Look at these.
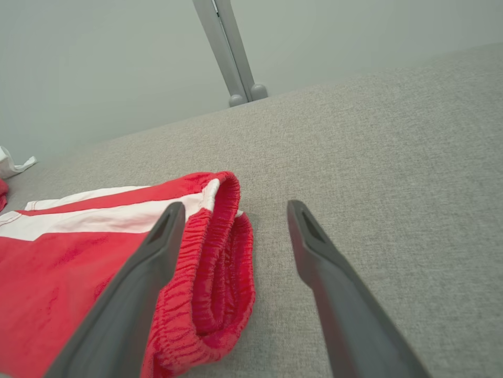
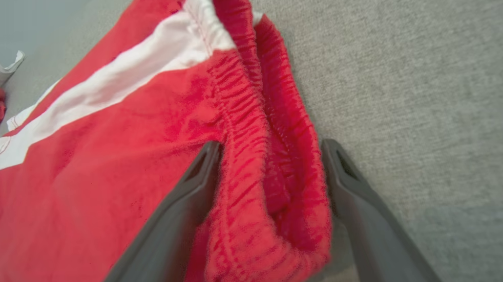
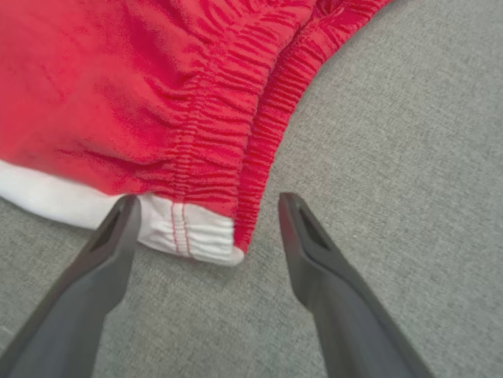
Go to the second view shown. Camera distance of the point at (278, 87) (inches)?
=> 4
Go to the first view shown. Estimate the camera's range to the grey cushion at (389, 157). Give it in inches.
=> 8
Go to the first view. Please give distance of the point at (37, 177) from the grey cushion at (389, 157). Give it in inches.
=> 19
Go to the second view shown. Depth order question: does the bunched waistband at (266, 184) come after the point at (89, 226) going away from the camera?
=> No.
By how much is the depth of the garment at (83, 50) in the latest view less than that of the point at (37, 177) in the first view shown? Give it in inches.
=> 10
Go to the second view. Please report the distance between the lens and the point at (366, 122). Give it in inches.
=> 4
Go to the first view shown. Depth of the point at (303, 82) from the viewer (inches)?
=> 25
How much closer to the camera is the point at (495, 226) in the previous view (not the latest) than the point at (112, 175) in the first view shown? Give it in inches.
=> 9
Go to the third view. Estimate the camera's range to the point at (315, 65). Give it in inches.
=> 5
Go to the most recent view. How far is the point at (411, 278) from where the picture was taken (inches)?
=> 5
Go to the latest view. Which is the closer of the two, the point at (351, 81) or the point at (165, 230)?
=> point at (165, 230)
